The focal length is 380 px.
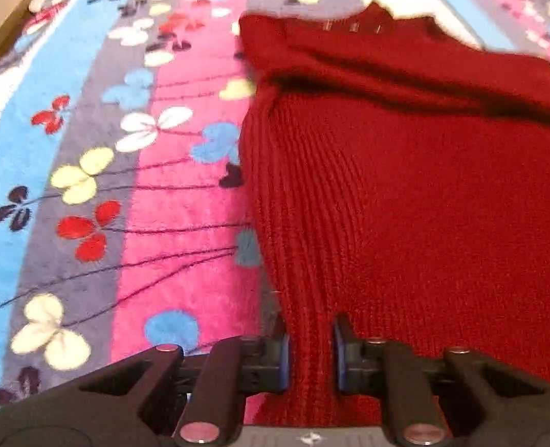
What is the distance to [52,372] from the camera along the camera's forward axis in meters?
0.24

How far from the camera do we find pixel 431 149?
1.141 ft

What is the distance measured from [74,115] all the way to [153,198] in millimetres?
168

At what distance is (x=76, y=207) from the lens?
1.045ft

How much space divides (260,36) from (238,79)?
0.213ft

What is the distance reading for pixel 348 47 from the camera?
40.6 cm

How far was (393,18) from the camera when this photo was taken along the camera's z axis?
48.7cm

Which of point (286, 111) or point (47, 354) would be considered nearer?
point (47, 354)

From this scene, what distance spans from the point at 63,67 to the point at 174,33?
6.51 inches

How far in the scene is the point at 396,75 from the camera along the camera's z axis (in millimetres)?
386

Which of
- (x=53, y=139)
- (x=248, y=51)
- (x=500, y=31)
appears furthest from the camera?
(x=500, y=31)

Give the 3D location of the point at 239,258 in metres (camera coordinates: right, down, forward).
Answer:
(-0.029, 0.028, 0.306)

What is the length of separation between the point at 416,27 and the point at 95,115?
45.1cm

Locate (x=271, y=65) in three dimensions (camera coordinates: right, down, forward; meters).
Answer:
(-0.006, -0.170, 0.386)

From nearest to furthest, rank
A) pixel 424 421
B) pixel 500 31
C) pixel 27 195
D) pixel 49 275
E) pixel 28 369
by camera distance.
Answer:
pixel 424 421, pixel 28 369, pixel 49 275, pixel 27 195, pixel 500 31

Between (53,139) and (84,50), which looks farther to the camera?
(84,50)

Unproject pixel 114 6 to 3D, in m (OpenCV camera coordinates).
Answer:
(-0.282, -0.366, 0.533)

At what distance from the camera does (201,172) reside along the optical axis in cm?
35.0

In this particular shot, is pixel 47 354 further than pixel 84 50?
No

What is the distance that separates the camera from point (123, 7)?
0.53 m

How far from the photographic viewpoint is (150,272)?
293mm

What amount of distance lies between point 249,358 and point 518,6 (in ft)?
3.65

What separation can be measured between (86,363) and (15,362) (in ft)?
0.23
